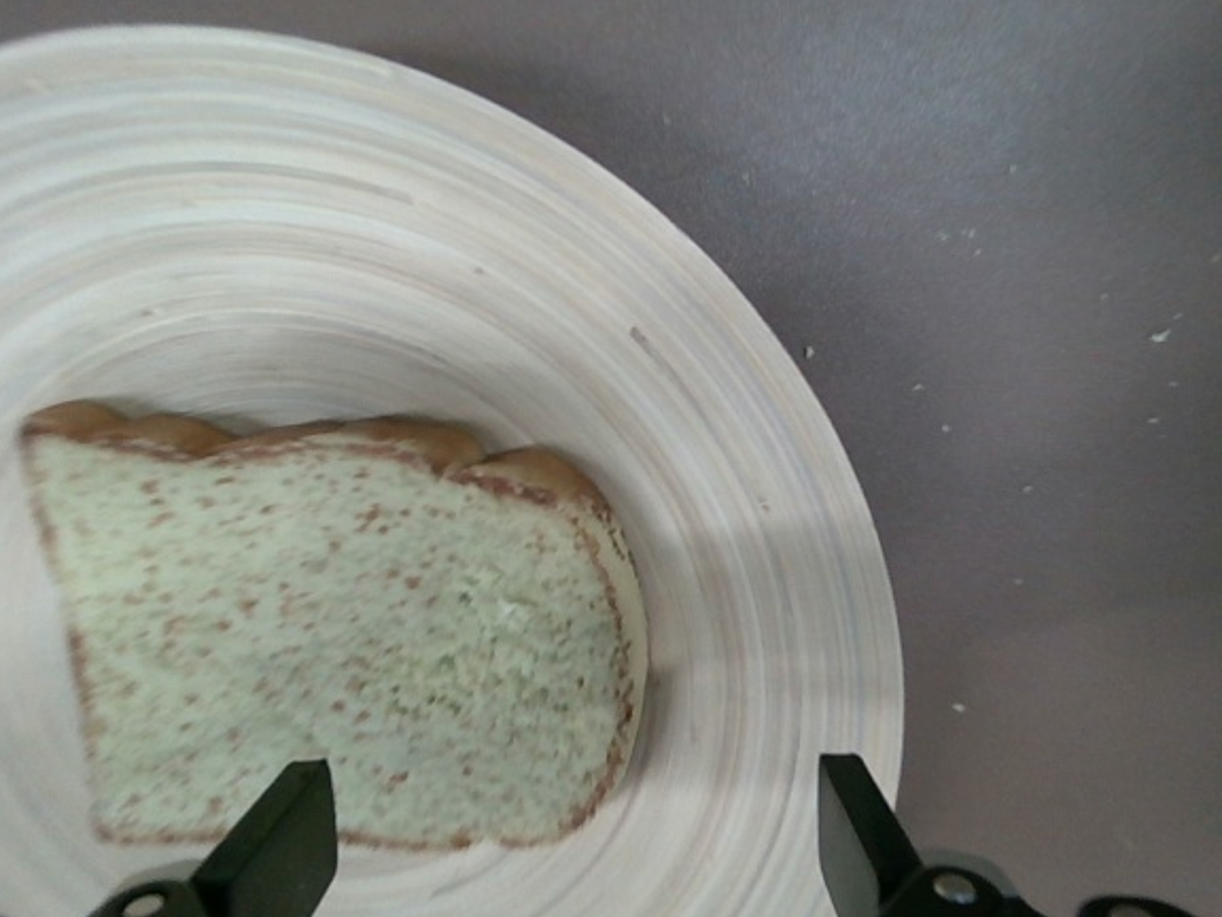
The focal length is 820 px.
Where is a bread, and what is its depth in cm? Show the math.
Location: (348, 639)
Endpoints: (67, 623), (644, 634)
Size in the image = sqrt((644 - 67)**2 + (634 - 623)**2) = 577 px
Real size ~ 14.3 cm
Distance = focal length * real size / size in the image = 820 * 14.3 / 577 = 20.3 cm
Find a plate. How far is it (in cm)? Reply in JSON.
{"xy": [796, 597], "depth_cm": 17.9}
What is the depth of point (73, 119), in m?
0.156
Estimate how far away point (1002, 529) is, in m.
0.211
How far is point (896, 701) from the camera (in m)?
0.176
